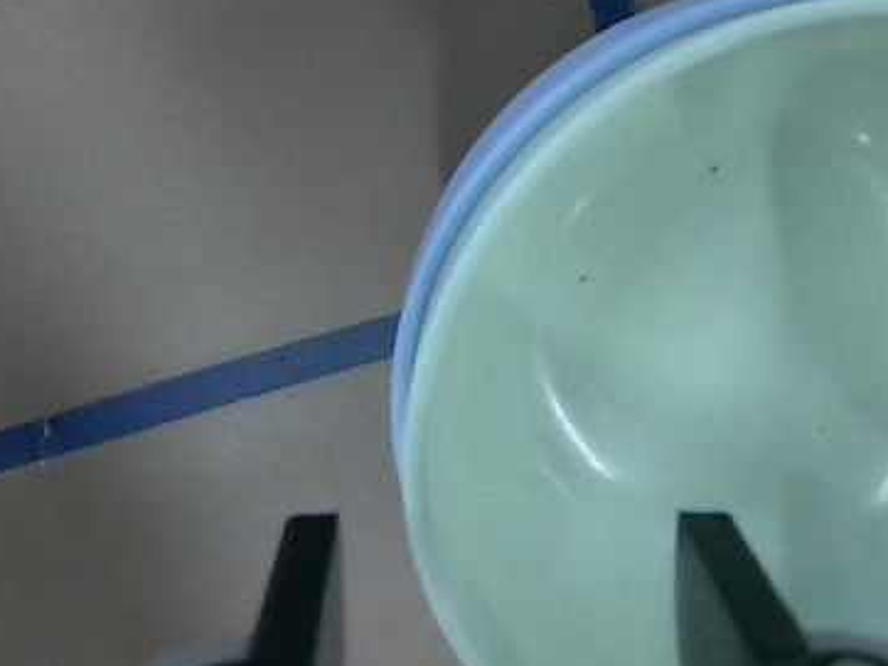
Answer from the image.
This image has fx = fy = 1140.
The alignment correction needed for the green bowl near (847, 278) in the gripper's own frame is 7.3 cm right and 2.8 cm up.
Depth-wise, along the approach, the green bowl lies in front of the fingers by 7.4 cm.
